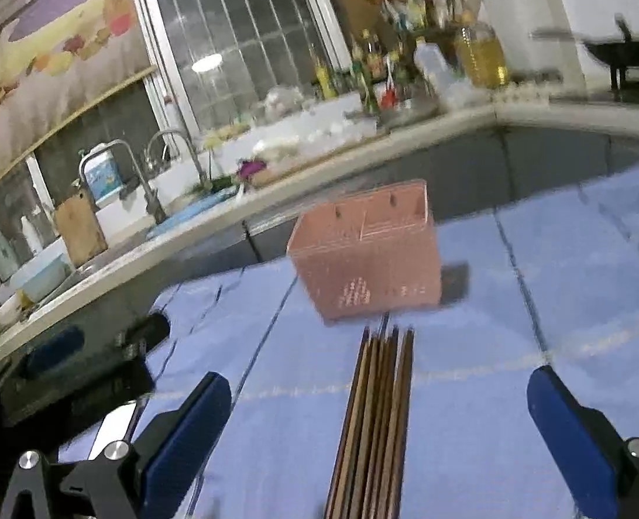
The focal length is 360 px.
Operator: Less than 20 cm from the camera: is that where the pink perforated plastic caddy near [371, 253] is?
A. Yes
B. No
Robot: B
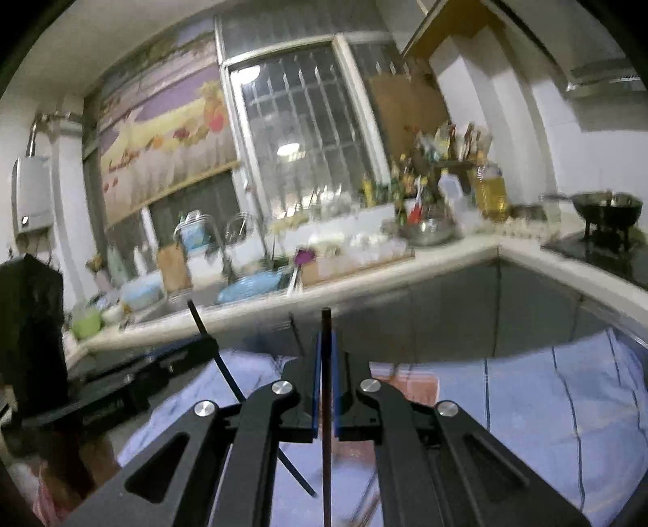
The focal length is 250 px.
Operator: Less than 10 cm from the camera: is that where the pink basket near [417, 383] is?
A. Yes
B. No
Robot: B
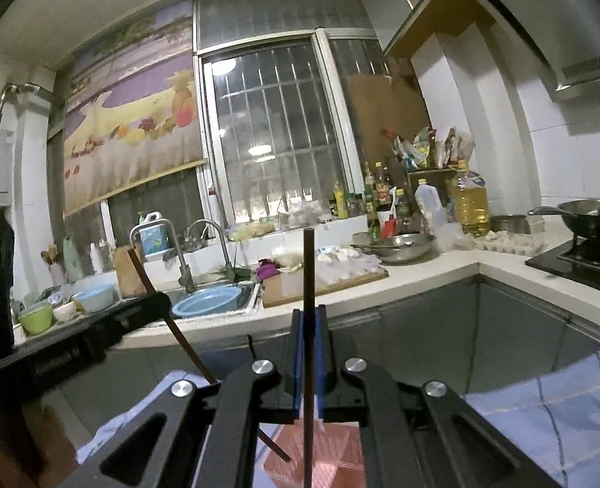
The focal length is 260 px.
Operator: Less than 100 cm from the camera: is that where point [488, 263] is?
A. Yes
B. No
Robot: A
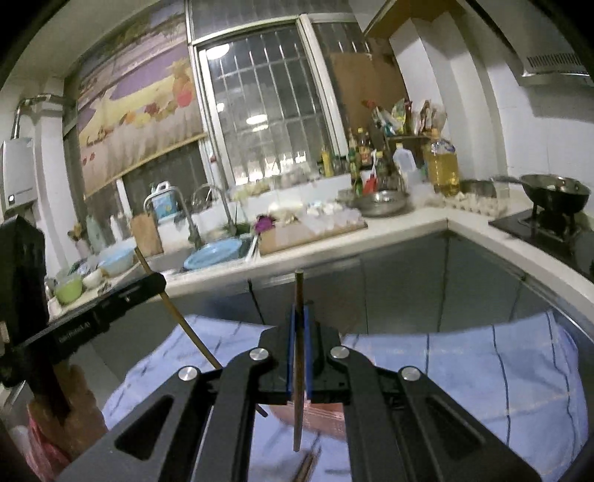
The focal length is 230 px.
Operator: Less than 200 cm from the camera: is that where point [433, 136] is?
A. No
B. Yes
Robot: B
